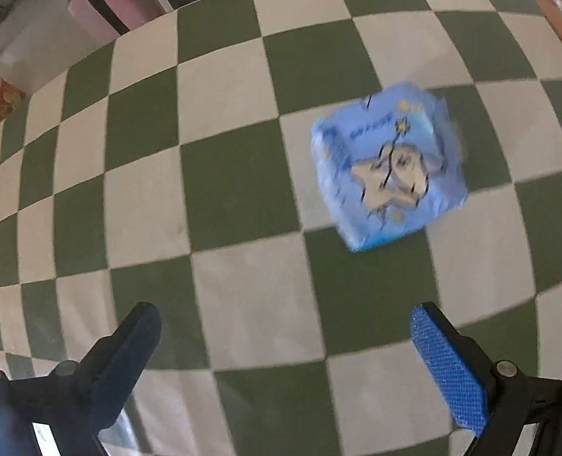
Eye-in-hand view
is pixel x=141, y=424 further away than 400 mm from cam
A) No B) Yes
A)
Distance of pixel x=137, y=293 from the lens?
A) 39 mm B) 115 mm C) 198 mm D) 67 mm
C)
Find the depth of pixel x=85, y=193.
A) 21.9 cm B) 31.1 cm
A)
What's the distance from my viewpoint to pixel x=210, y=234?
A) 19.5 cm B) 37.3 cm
A)
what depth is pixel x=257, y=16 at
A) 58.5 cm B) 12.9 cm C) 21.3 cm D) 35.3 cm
C)
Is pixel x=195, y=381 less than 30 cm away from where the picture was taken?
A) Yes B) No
A)
